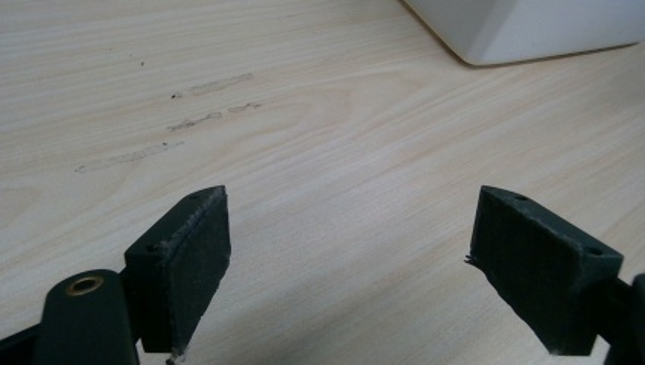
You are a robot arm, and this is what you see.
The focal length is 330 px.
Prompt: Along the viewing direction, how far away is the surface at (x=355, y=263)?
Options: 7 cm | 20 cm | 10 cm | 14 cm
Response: 14 cm

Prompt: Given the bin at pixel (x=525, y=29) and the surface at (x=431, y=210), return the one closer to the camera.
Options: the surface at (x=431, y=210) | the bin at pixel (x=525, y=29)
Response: the surface at (x=431, y=210)

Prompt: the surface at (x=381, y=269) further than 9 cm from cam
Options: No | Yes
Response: Yes

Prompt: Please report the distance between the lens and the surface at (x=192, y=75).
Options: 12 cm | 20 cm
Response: 20 cm

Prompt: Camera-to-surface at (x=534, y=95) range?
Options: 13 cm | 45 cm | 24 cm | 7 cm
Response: 24 cm

